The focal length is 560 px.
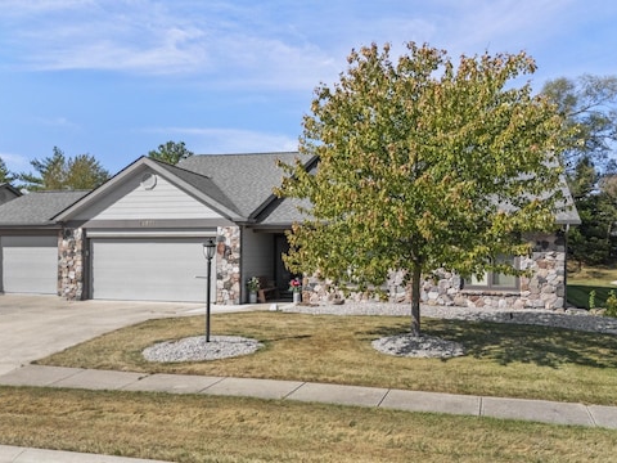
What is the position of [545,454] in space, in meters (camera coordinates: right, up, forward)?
(2.39, -2.25, 5.70)

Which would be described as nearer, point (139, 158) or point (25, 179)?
point (139, 158)

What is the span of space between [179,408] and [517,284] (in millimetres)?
12170

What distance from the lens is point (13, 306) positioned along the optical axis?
58.2 ft

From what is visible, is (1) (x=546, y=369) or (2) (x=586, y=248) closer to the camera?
(1) (x=546, y=369)

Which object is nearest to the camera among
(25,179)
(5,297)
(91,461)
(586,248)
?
(91,461)

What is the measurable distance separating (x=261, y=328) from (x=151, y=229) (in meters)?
7.66

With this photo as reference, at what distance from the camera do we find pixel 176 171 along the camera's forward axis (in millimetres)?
19071

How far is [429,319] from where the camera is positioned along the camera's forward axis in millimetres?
14482

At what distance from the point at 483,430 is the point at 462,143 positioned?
478cm

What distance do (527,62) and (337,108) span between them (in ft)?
11.4

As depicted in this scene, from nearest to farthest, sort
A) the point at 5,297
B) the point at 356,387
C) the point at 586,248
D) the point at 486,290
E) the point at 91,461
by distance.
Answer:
the point at 91,461 < the point at 356,387 < the point at 486,290 < the point at 5,297 < the point at 586,248

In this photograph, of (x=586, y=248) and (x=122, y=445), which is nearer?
(x=122, y=445)

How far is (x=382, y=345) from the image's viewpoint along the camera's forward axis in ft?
36.3

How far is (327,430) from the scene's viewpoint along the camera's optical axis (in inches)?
254

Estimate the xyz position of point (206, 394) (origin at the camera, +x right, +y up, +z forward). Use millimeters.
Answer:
(-1451, -2308, 7954)

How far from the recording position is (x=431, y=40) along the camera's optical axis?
1062cm

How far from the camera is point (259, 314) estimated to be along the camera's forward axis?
1567 centimetres

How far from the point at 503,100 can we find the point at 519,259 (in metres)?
7.56

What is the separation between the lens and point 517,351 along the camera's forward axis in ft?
35.2

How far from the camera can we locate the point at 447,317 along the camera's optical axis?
14.9m

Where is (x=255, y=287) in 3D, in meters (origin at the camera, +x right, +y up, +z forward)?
(-1.75, -1.83, 18.36)

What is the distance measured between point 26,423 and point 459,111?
26.3 feet
